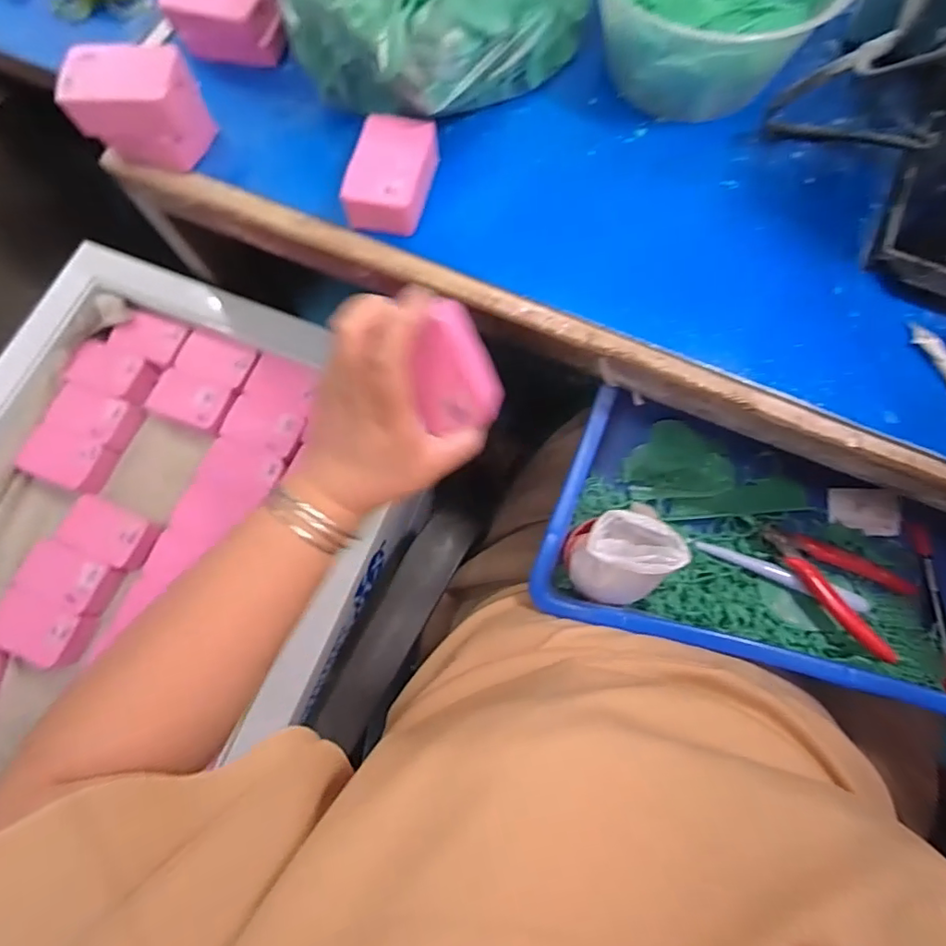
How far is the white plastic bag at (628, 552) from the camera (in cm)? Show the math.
Edges: (564, 555), (692, 555)
Actual span parallel to the image plane ≈ 8.7 cm
Span in the image = 692 − 564 = 128 px
Focal length ≈ 550 px
Depth = focal length × actual span / span in the image = 550 × 8.7 / 128 = 37.4 cm
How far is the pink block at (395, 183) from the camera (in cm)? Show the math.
Edges: (407, 118), (371, 232)
Actual span parallel to the image plane ≈ 8.0 cm
Span in the image = √((407 − 371)² + (232 − 118)²) = 120 px
Depth = focal length × actual span / span in the image = 550 × 8.0 / 120 = 36.7 cm
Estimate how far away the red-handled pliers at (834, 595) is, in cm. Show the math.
Edges: (768, 530), (888, 663)
Actual span parallel to the image plane ≈ 13.5 cm
Span in the image = √((888 − 768)² + (663 − 530)²) = 179 px
Depth = focal length × actual span / span in the image = 550 × 13.5 / 179 = 41.5 cm
